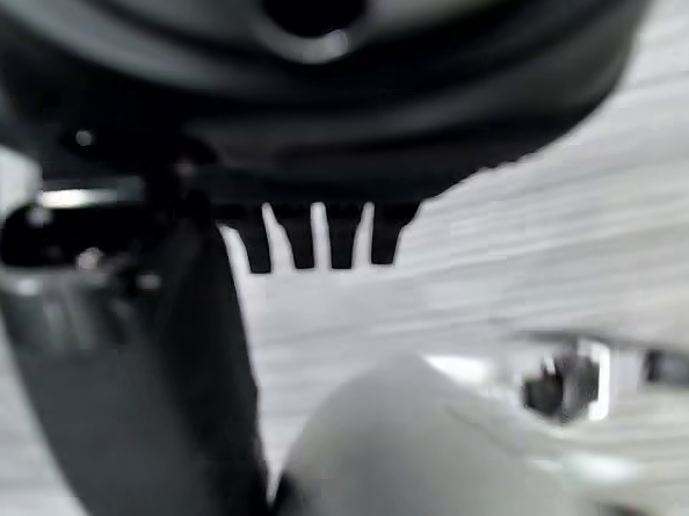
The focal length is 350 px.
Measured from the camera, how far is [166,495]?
0.08 metres

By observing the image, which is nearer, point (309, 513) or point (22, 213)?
point (22, 213)

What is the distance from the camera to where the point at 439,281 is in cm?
62.8

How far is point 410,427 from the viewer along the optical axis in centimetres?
15.1

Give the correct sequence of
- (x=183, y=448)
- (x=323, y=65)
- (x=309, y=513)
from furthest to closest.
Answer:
(x=309, y=513)
(x=183, y=448)
(x=323, y=65)

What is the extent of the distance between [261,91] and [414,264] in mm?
613

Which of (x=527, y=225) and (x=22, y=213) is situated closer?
(x=22, y=213)

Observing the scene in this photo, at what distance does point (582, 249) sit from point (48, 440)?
646 millimetres

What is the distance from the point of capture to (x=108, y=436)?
0.07 m

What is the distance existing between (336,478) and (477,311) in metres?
0.54

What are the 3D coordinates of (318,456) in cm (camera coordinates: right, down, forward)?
(-1.0, 7.4, 12.9)

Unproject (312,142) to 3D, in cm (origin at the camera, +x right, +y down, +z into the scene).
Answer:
(-0.5, -1.9, 5.8)

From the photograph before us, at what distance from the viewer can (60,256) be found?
0.176 feet

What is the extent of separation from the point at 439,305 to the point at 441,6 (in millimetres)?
613

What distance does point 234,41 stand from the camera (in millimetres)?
47

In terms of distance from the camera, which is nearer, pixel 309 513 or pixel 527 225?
pixel 309 513

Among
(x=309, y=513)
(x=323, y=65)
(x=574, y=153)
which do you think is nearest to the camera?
(x=323, y=65)

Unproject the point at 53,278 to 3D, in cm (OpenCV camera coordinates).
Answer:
(-4.2, 0.3, 4.9)

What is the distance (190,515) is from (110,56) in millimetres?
96

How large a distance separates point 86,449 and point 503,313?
617mm

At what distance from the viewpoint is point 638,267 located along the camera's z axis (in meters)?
0.51

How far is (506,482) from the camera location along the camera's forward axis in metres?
0.13

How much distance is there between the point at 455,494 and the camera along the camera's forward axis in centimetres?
11.1
